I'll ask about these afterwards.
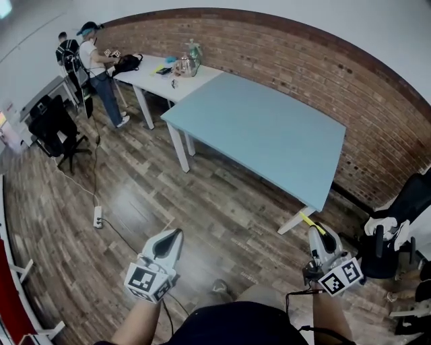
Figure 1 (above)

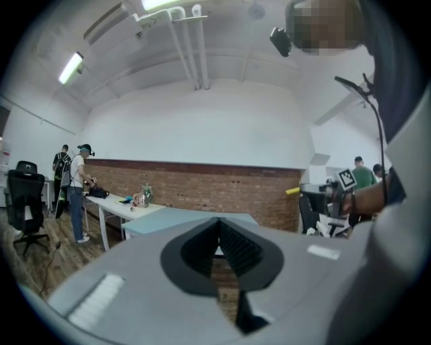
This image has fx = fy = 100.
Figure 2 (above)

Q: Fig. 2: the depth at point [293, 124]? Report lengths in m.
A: The camera is 1.4 meters from point [293, 124].
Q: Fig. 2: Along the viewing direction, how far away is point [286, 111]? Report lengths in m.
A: Approximately 1.4 meters.
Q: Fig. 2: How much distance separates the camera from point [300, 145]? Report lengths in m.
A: Around 1.3 meters.
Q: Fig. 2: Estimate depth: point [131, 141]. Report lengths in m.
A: About 1.4 meters from the camera.
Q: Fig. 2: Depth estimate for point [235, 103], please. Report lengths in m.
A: I'd say 1.5 meters.
